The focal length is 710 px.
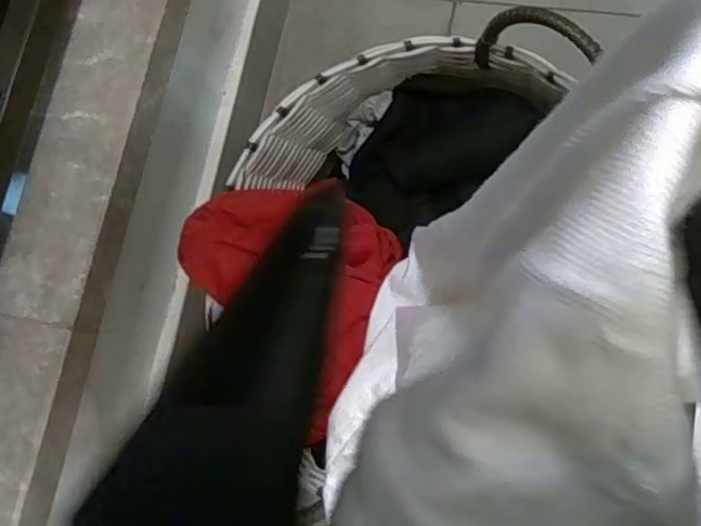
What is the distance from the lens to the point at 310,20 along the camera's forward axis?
0.98 m

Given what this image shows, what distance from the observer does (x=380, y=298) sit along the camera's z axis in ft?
1.73

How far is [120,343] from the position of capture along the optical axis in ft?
2.55

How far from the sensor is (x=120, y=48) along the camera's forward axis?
0.73 meters

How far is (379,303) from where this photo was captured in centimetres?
52.6

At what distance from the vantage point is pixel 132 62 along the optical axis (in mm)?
729

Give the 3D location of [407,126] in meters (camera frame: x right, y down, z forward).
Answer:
(0.050, -0.117, 0.600)

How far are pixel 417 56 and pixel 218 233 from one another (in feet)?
0.72

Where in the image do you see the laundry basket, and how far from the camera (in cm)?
(320,114), 63.8 cm

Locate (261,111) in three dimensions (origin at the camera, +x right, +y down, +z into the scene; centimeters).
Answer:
(-11.8, -20.7, 97.9)

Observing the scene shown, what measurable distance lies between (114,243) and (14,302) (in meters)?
0.10

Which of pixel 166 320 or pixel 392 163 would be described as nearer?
pixel 392 163

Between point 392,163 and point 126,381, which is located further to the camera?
point 126,381

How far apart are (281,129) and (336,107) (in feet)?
0.19

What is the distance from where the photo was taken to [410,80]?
605mm

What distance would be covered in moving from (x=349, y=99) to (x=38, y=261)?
33.3 centimetres

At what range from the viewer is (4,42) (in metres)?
0.70
